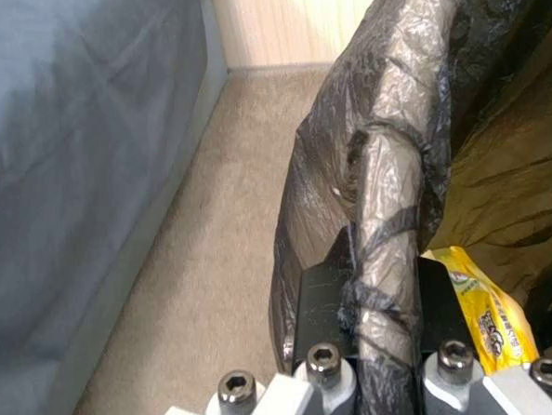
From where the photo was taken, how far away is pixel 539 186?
22.1 cm

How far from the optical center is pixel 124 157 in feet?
1.948

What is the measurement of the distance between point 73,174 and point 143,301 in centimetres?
22.3

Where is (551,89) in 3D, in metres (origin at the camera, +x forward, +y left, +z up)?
(0.191, -0.124, 0.040)

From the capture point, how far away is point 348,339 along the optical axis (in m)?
0.110

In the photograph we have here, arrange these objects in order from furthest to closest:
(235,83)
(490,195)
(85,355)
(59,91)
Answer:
1. (235,83)
2. (85,355)
3. (59,91)
4. (490,195)

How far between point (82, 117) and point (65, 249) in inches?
4.42

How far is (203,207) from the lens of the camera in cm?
79.4

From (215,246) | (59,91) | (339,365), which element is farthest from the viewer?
(215,246)

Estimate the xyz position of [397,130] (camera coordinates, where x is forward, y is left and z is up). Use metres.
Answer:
(0.109, -0.030, 0.014)

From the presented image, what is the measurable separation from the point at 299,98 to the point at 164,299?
0.417 metres

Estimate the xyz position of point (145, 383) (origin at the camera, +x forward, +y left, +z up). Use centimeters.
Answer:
(61.4, 16.8, -17.3)

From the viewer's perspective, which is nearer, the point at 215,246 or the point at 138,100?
the point at 138,100

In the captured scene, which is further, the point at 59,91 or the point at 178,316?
the point at 178,316

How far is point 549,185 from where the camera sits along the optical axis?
8.64 inches

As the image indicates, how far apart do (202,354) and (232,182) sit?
0.268 meters

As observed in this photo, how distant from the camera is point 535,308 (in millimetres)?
252

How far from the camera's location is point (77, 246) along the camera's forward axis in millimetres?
521

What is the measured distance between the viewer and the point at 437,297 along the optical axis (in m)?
0.114

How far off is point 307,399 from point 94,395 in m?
0.609

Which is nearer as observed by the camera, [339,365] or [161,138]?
[339,365]

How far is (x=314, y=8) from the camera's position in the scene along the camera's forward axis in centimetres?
91.6

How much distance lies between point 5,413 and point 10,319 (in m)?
0.065
